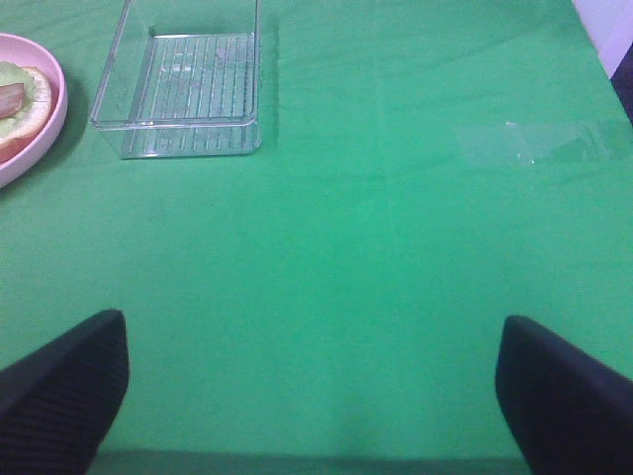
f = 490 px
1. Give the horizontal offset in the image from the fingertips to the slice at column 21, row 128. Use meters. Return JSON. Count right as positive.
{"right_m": -0.244}
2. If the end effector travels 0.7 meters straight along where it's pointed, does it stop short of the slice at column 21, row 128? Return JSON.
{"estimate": false}
